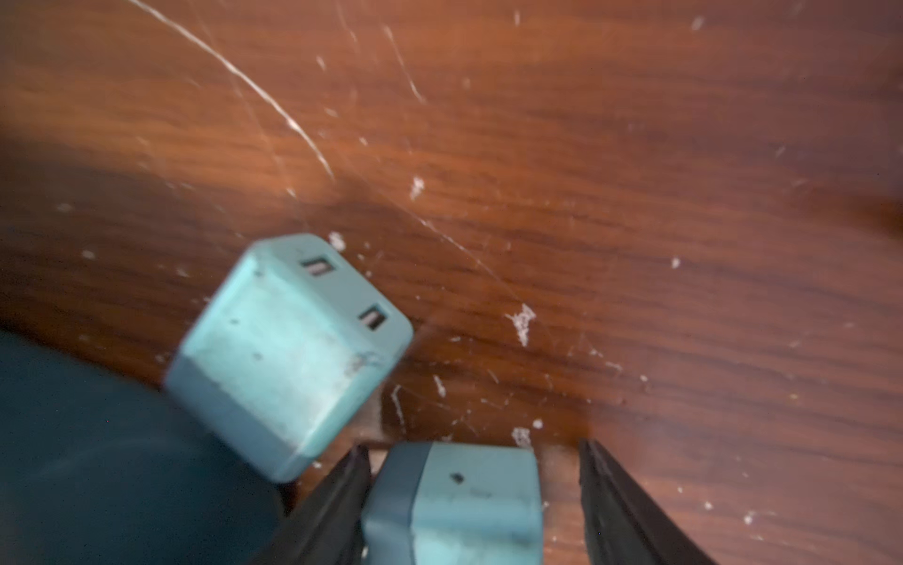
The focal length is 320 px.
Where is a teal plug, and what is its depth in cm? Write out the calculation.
Pixel: (299, 338)
Opposite edges: (217, 292), (356, 410)
Apparent span = sqrt((356 - 217)^2 + (410 - 292)^2) = 182 px
Physical span ≈ 3.8 cm
Depth = focal length * physical span / apparent span = 320 * 3.8 / 182 = 6.7 cm
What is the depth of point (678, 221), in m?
0.080
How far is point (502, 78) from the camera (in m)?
0.078
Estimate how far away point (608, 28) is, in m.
0.072
